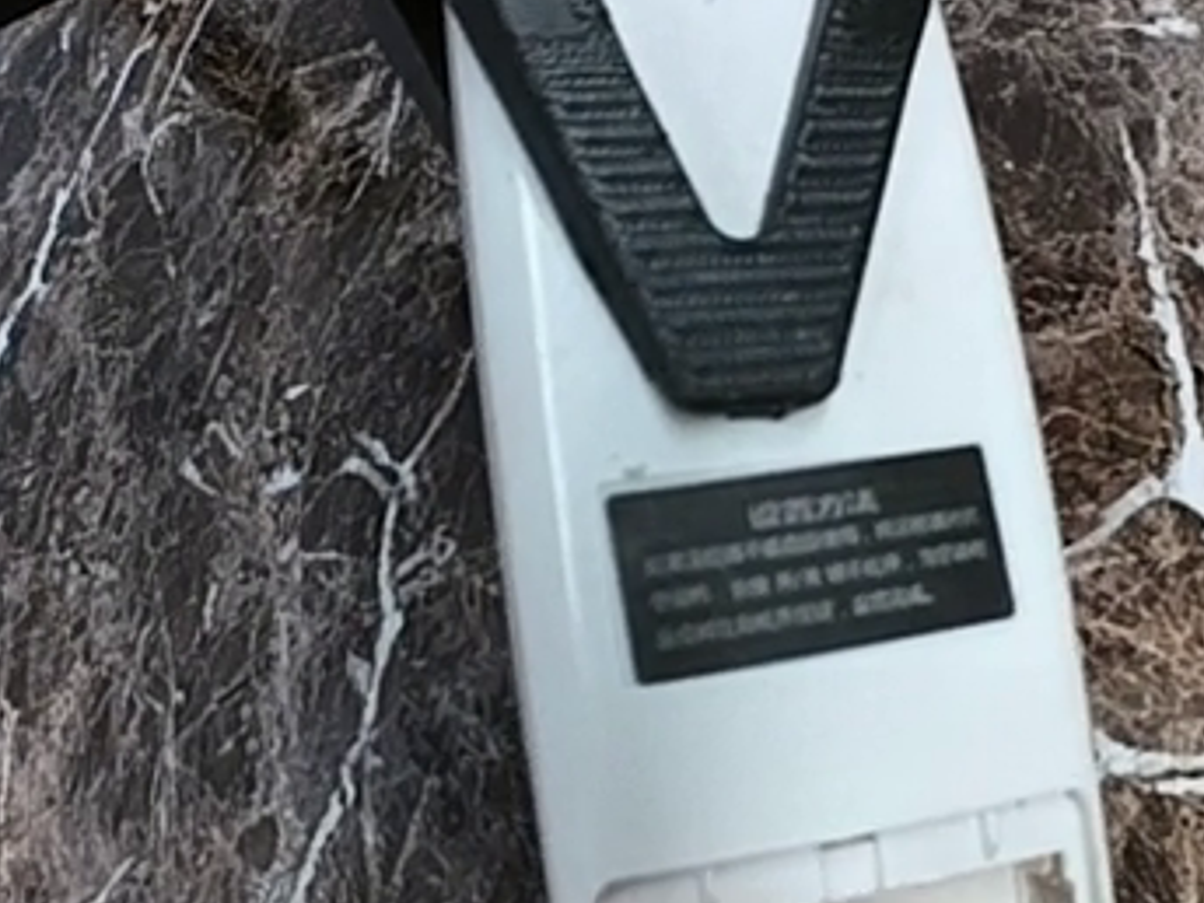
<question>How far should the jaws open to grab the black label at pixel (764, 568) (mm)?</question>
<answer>16</answer>
